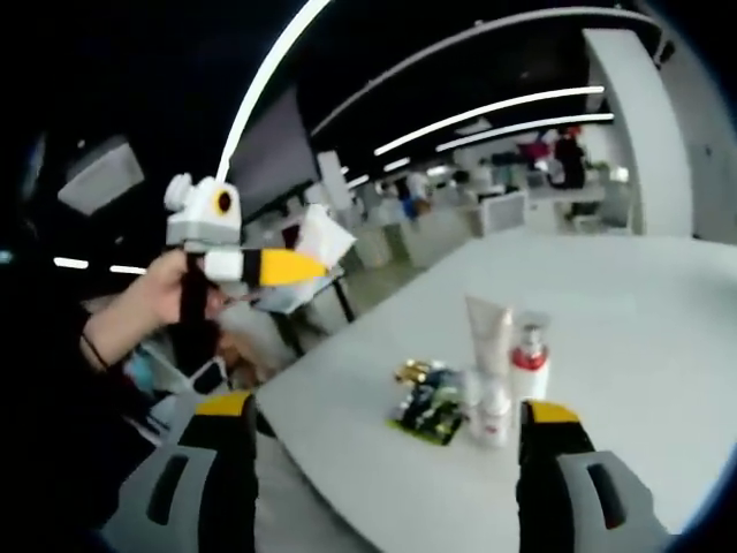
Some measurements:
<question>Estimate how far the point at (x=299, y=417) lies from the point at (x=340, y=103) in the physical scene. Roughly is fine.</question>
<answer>~375 centimetres</answer>
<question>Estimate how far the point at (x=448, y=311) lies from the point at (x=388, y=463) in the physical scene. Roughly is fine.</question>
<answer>~42 centimetres</answer>
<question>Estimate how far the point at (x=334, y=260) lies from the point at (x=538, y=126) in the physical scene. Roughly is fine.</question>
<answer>~499 centimetres</answer>
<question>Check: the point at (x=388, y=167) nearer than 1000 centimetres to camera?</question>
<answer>yes</answer>
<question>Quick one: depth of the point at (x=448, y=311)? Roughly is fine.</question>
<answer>Maybe 62 centimetres.</answer>
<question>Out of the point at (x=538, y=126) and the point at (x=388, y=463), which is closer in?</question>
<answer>The point at (x=388, y=463) is closest.</answer>
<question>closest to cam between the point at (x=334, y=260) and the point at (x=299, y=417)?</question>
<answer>The point at (x=334, y=260), by the look of it.</answer>
